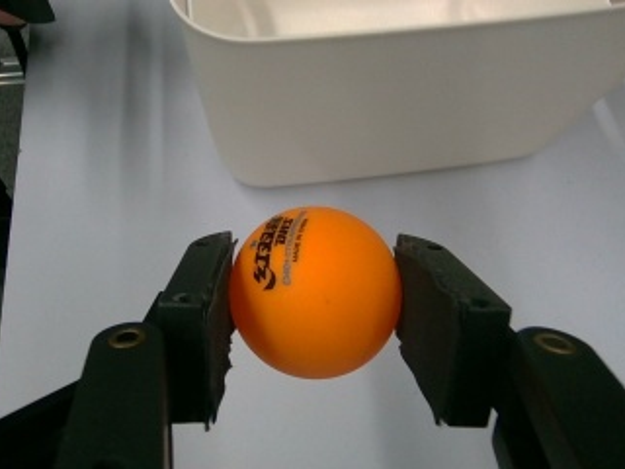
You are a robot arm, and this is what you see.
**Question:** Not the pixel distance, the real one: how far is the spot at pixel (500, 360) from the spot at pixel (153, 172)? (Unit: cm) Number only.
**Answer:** 28.2

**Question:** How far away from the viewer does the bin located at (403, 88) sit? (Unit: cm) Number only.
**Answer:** 21.3

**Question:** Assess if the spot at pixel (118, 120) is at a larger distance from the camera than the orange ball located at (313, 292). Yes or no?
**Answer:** yes

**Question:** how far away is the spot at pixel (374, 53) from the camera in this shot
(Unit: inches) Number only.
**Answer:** 7.3

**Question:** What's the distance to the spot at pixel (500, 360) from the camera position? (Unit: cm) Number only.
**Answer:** 7.4

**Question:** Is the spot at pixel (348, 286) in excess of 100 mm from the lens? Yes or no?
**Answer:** no

